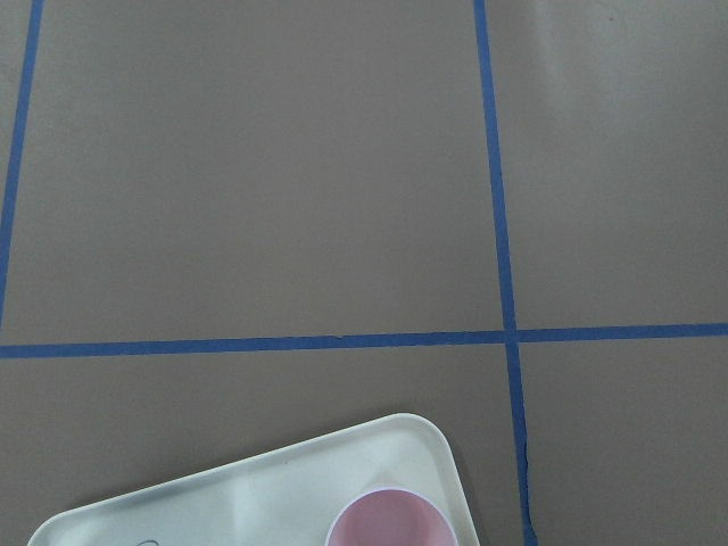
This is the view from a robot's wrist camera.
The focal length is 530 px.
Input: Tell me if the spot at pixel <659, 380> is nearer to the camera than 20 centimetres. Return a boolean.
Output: false
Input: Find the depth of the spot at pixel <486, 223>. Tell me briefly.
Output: 43.1 centimetres, roughly.
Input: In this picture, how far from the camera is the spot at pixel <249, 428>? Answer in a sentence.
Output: The camera is 39.3 centimetres from the spot at pixel <249, 428>.
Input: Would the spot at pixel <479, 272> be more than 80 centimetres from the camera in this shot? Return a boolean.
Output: false
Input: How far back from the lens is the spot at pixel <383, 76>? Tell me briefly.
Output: Maybe 46.1 centimetres.
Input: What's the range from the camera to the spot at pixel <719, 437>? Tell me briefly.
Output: About 39.5 centimetres from the camera.
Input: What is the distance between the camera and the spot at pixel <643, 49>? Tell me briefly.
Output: 46.9 centimetres, roughly.
